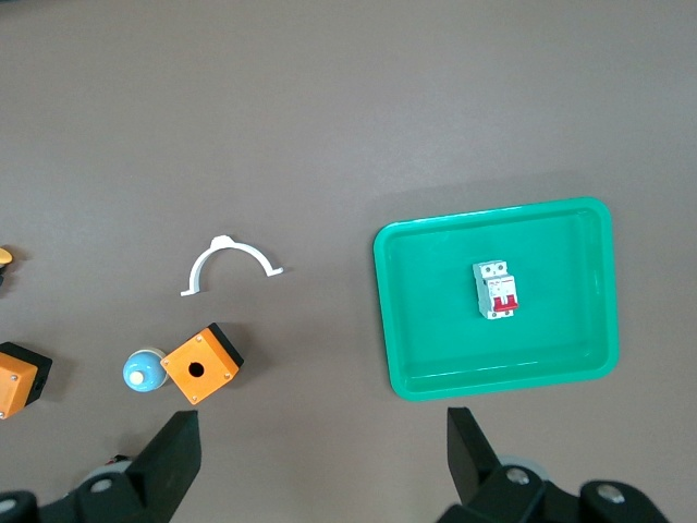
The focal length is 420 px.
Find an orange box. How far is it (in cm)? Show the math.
Location: (207, 362)
Edges: (186, 341), (220, 386)
Apparent size = √((220 - 186)² + (386 - 341)²) = 56 px
Real size ≈ 7.8 cm
Distance from the camera = focal length · real size / apparent size = 420 · 7.8 / 56 = 58.5 cm
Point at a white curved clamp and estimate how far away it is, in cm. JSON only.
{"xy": [221, 242], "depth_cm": 60.4}
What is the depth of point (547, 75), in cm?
57.6
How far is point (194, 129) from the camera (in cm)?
59.6
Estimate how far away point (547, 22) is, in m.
0.57
